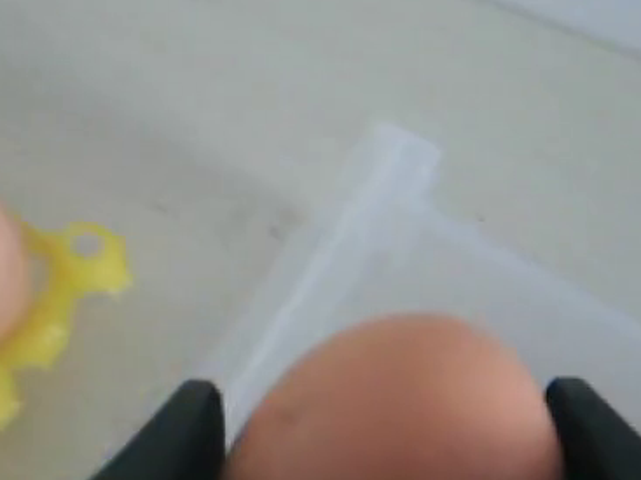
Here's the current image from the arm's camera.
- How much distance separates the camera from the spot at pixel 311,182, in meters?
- 0.313 meters
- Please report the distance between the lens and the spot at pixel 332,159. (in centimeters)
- 31.8 centimeters
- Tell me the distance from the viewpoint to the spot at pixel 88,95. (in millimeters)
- 328 millimeters
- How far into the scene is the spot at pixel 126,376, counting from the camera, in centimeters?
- 27.2 centimeters
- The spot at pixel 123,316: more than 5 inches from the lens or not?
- yes
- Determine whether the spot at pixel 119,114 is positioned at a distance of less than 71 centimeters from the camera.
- yes
